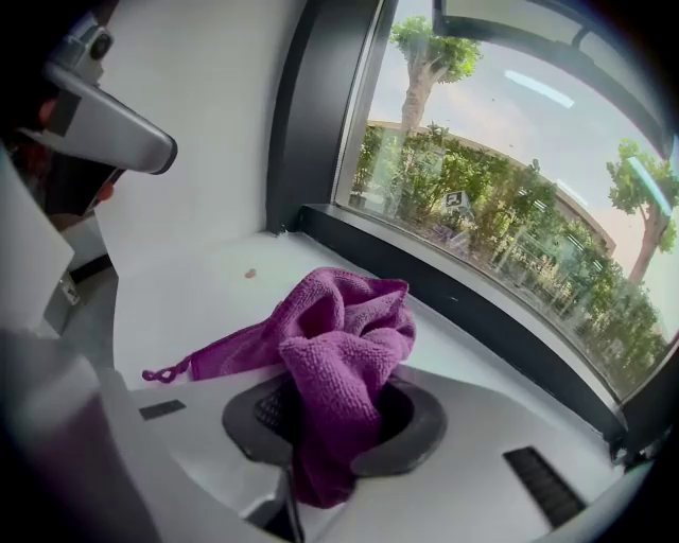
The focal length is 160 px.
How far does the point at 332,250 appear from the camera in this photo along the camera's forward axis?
257 mm

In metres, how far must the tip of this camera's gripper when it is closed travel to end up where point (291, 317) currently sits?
0.038

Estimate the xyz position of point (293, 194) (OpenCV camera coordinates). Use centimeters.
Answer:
(-7.4, -13.0, 23.7)

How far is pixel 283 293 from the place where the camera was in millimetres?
170

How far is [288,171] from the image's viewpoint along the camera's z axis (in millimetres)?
208

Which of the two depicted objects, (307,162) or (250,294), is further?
(307,162)

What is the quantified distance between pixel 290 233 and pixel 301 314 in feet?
0.715

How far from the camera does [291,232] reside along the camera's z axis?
0.278 meters

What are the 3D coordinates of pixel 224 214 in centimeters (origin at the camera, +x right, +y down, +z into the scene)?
(-17.7, -9.4, 20.8)

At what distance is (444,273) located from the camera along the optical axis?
6.46 inches

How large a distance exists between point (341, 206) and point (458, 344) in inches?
11.99

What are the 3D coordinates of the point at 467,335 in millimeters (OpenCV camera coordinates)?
(158, 74, 160)

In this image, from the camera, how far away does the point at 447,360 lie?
0.135 m

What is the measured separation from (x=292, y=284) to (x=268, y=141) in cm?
22.3

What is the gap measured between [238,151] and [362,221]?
219mm

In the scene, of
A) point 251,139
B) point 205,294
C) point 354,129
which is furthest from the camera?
point 354,129

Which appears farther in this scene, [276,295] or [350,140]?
[350,140]

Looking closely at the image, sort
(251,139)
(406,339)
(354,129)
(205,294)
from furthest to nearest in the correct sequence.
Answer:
(354,129)
(251,139)
(205,294)
(406,339)

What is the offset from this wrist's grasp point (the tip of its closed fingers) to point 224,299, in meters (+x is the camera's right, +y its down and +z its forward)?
(-0.113, -0.028, 0.039)

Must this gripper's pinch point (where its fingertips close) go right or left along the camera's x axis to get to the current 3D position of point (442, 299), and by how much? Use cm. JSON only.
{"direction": "right", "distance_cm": 13.2}

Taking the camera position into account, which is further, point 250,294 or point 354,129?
point 354,129

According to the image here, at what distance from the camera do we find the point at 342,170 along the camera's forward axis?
28.1 cm

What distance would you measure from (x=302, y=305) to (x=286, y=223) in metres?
0.211

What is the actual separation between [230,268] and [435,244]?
0.994ft

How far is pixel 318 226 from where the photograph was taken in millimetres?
259

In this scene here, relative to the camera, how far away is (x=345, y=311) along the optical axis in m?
0.100
